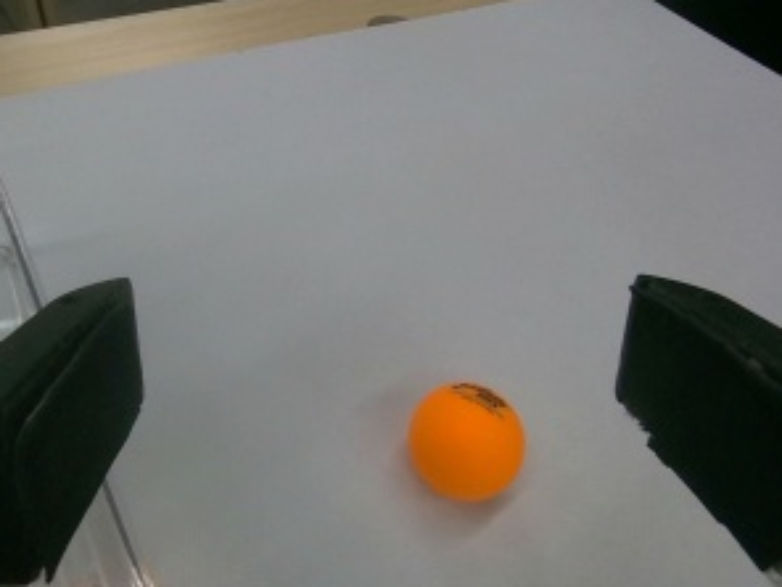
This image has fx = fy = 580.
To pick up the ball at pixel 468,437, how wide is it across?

Roughly 3.9 cm

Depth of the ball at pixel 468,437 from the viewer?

Roughly 18.6 cm

